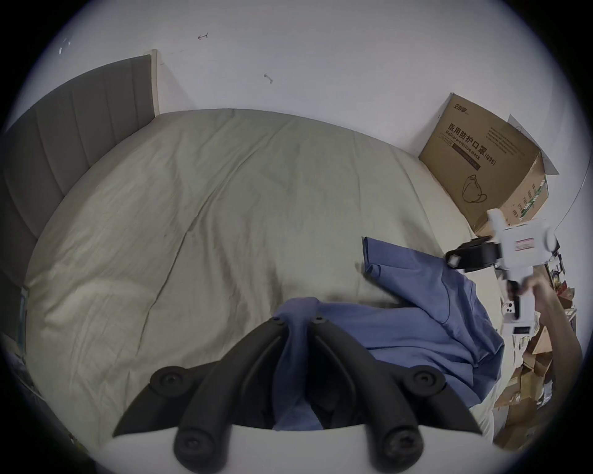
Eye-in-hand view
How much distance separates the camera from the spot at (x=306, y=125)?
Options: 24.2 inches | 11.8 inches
24.2 inches
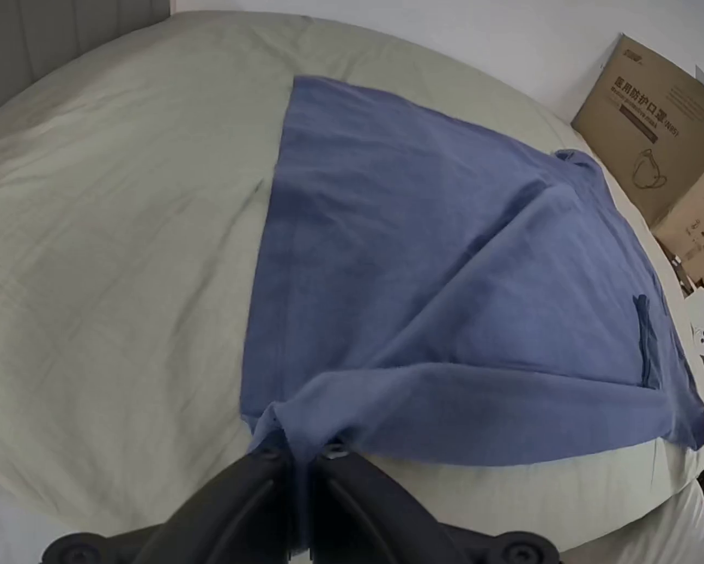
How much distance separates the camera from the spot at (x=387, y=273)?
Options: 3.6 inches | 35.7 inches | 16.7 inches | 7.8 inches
7.8 inches
